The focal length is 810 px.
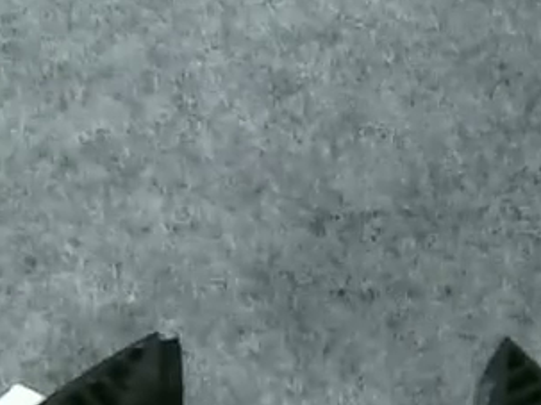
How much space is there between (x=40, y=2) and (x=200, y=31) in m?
0.041

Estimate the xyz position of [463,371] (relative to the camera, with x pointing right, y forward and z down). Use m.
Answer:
(0.045, 0.189, 0.039)

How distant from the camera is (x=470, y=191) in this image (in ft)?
0.662

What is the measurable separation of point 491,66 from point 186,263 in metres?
0.092

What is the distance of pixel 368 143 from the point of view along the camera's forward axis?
203 millimetres

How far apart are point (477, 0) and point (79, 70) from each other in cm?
10.3

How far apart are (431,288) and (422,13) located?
72 mm

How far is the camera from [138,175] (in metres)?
0.197

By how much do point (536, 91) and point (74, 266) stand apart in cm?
12.3

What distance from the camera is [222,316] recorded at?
0.188 m

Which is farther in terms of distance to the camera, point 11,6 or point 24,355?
point 11,6

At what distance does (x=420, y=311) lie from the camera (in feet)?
0.631

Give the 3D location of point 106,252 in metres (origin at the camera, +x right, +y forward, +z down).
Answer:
(-0.039, 0.191, 0.012)

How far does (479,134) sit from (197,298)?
81 mm

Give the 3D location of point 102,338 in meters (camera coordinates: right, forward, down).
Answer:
(-0.039, 0.185, 0.031)

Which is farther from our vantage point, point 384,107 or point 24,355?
point 384,107

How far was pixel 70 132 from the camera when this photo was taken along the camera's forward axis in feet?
0.651

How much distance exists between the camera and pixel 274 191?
0.650 feet

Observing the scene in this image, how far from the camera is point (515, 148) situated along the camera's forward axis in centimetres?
20.5

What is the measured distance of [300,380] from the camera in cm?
18.5
